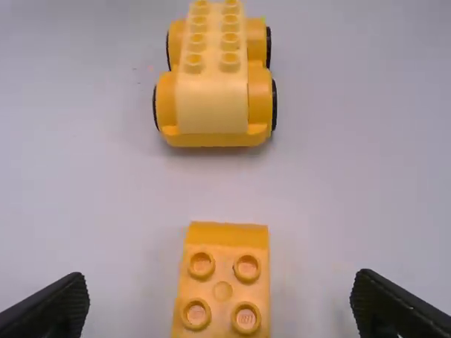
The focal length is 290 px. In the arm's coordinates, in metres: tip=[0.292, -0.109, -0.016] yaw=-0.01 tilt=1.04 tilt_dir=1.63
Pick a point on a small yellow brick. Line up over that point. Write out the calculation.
Small yellow brick: at (222, 291)
Where the gripper would land: (222, 289)
Gap right in the picture ≈ 0.000 m
Gap up in the picture ≈ -0.001 m
Picture right, in the arm's axes = (cos(yaw), sin(yaw)) = (cos(-0.01), sin(-0.01)) = (1.000, -0.010)
Picture up, in the arm's axes = (-sin(yaw), cos(yaw)) = (0.010, 1.000)
Move = gap right × picture right + gap up × picture up = 0.000 × (1.000, -0.010) + (-0.001) × (0.010, 1.000) = (0.000, -0.001) m
Goal = tip + move = (0.292, -0.109) + (0.000, -0.001) = (0.292, -0.110) m
Distance to move = √(0.000² + (-0.001)²) = 0.001 m
Lined up before moving (within 0.02 m)? 0.001 < 0.02, so yes
